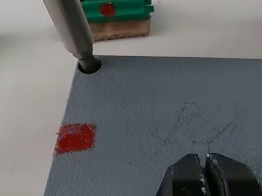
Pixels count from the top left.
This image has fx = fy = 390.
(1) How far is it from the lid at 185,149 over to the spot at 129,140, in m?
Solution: about 0.02m
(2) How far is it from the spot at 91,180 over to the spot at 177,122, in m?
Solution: about 0.03m
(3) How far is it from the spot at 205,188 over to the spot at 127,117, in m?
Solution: about 0.04m
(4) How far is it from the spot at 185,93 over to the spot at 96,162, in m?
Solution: about 0.03m
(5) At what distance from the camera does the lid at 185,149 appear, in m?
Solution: about 0.10m
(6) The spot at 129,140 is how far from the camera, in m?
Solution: about 0.11m
